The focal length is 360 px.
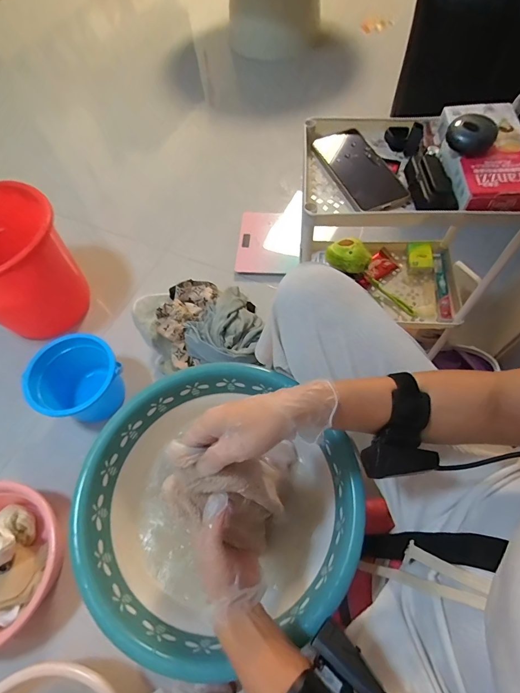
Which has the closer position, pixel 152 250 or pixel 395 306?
pixel 395 306

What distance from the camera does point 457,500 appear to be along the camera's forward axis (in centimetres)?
40.3

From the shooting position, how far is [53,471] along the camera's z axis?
2.883ft

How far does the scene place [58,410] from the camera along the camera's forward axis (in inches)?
32.08

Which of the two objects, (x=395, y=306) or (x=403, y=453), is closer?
(x=403, y=453)

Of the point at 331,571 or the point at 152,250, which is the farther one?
the point at 152,250

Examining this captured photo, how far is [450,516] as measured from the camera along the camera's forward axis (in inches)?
15.50

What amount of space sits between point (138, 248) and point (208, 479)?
1039 millimetres

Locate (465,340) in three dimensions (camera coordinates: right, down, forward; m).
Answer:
(0.799, -0.020, 1.384)

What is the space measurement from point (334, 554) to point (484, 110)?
2.088 feet

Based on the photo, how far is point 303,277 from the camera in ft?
1.490

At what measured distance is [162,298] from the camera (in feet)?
3.591

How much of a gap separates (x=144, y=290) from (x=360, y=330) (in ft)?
3.234

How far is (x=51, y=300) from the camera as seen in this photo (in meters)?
1.028

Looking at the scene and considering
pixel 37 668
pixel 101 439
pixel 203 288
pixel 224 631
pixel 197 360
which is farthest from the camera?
pixel 203 288

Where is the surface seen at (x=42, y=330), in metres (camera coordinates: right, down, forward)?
(-0.628, -0.043, 1.052)

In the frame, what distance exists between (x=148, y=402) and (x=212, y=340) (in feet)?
1.184

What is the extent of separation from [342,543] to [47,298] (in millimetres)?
981

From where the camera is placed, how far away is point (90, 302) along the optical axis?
120.8cm

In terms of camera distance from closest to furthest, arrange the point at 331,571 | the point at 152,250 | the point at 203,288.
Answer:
the point at 331,571, the point at 203,288, the point at 152,250

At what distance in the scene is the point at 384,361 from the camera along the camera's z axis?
1.433 ft

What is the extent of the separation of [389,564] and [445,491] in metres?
0.127

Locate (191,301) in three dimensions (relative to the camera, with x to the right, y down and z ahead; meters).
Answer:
(-0.194, -0.123, 1.028)
